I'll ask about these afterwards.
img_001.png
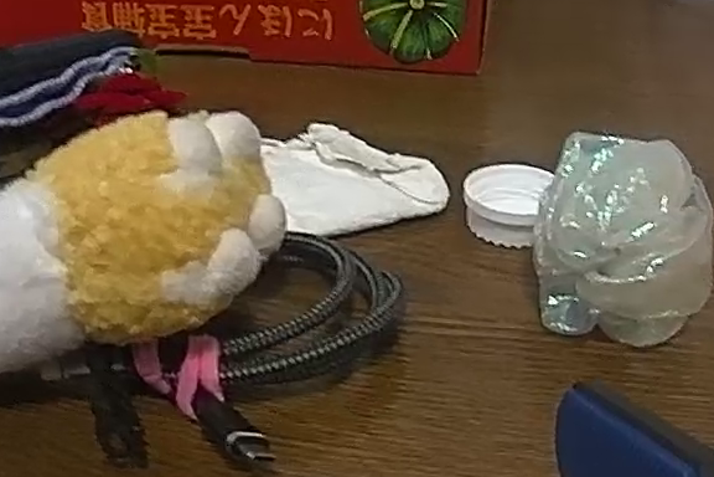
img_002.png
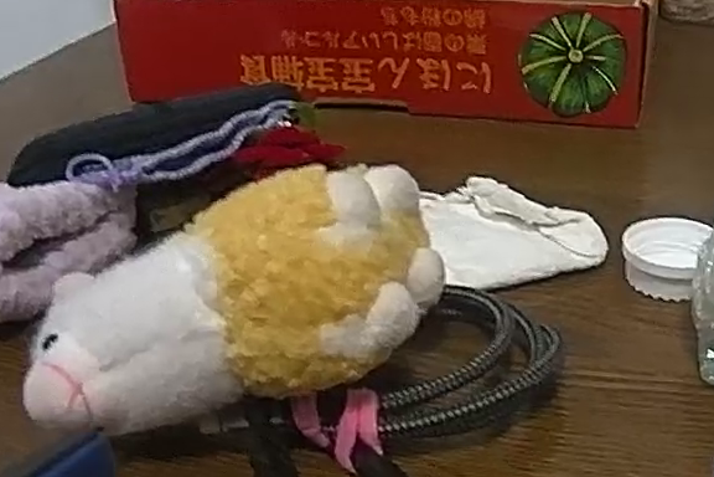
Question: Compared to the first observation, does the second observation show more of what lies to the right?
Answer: no

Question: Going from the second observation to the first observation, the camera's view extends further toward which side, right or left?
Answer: right

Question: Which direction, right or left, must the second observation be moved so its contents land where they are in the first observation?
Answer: left

